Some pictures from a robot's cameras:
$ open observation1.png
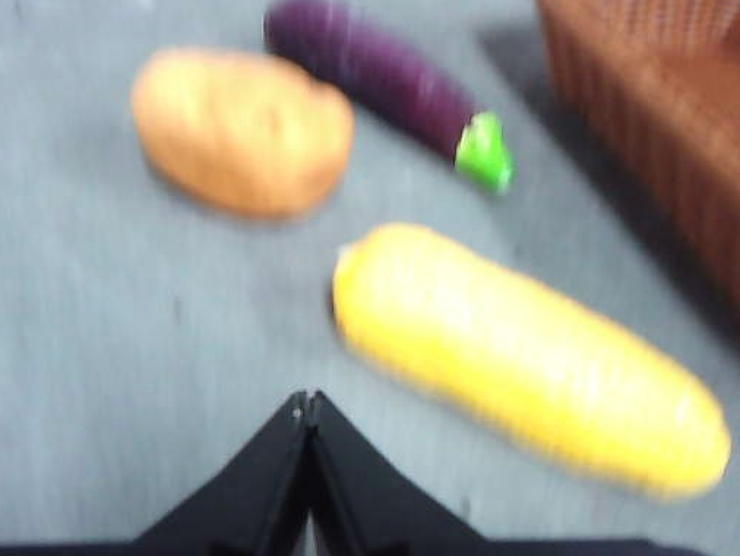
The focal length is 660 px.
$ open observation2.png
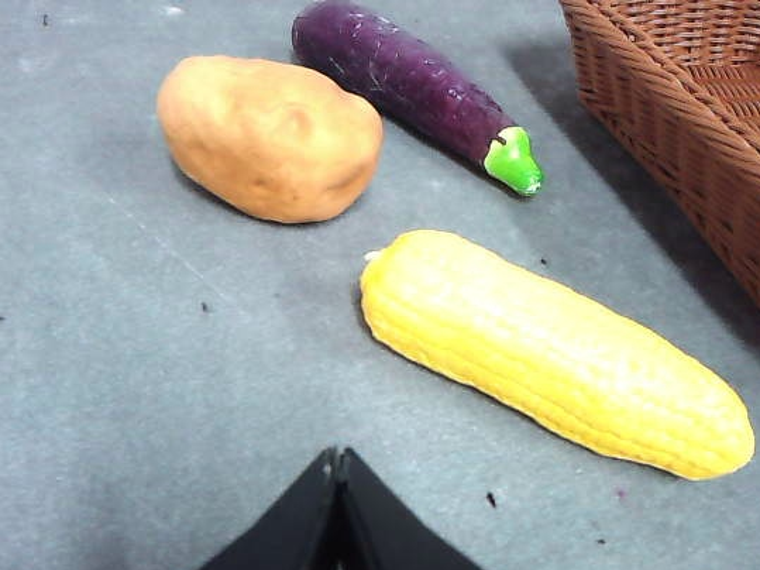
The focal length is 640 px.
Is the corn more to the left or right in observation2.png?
right
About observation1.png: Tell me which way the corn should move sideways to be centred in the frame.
left
